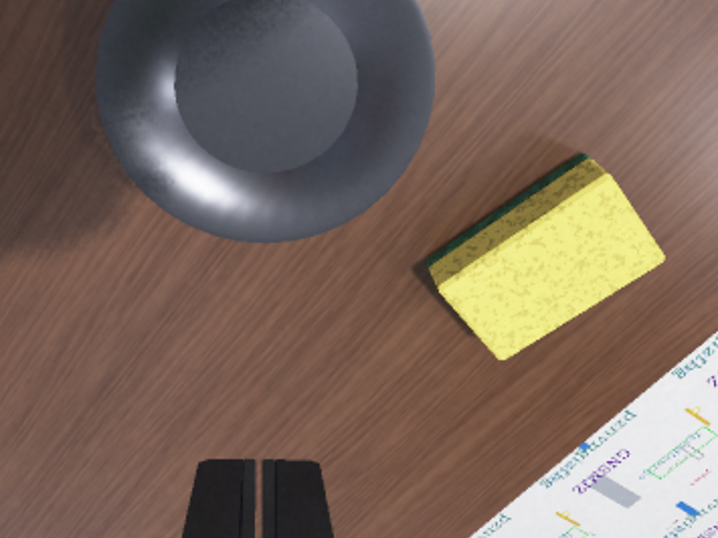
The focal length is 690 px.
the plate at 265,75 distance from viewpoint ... 11.6 in
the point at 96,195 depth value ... 12.4 in
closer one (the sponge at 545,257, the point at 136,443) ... the sponge at 545,257
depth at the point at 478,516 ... 18.3 in
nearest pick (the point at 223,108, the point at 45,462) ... the point at 223,108
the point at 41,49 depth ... 10.9 in
